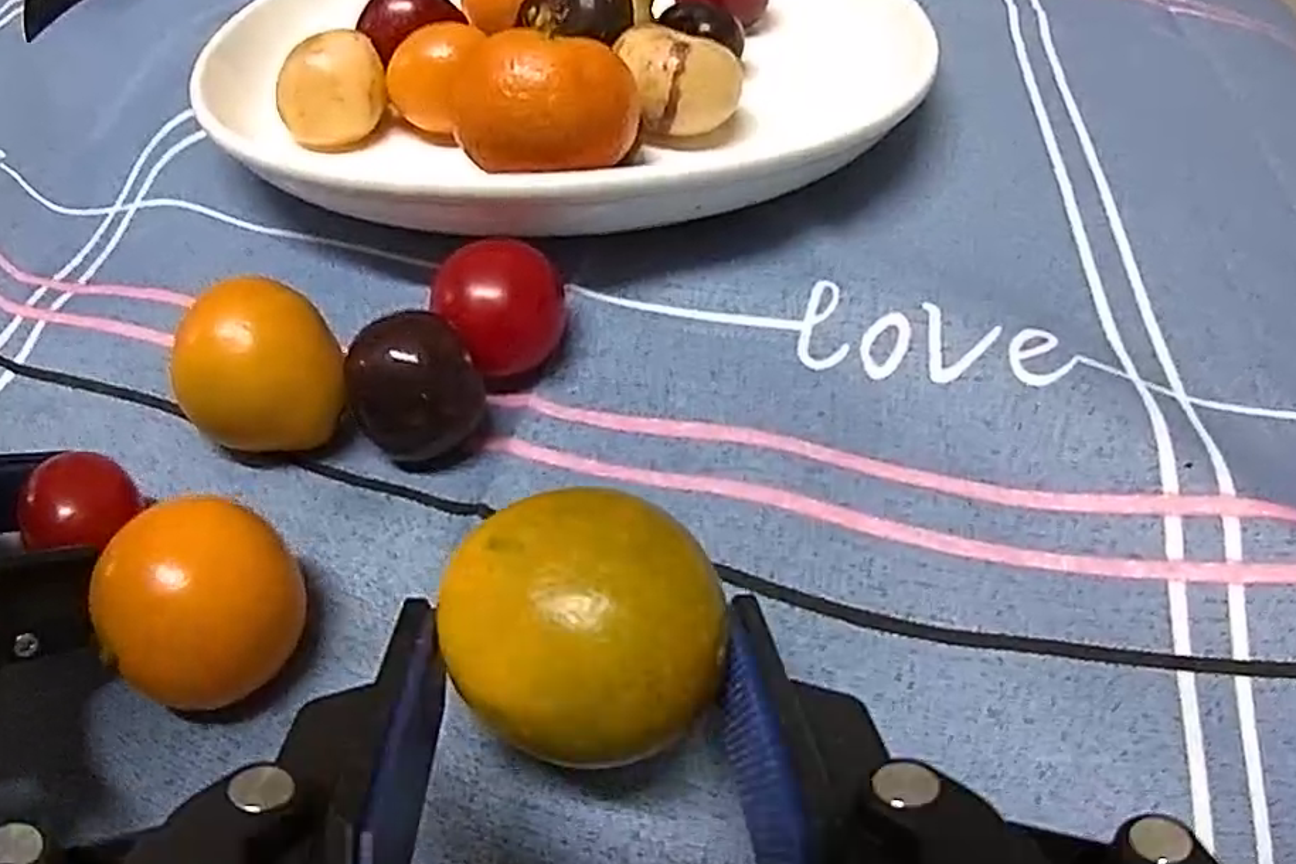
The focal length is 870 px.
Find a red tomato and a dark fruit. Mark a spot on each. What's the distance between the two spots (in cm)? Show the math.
Red tomato: pixel (499, 292), depth ≈ 18.7 cm
Dark fruit: pixel (412, 381), depth ≈ 17.1 cm
Difference across the image ≈ 2.5 cm
Depth difference = 18.7 - 17.1 = 1.6 cm
Total distance = sqrt(difference across the image^2 + depth difference^2) = sqrt(2.5^2 + 1.6^2) = 3.0 cm
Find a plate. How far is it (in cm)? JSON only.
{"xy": [846, 48], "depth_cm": 28.5}
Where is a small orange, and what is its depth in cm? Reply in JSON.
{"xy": [191, 599], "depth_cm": 12.9}
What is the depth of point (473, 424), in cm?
17.8
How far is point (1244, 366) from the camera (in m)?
0.176
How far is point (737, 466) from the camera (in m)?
0.174
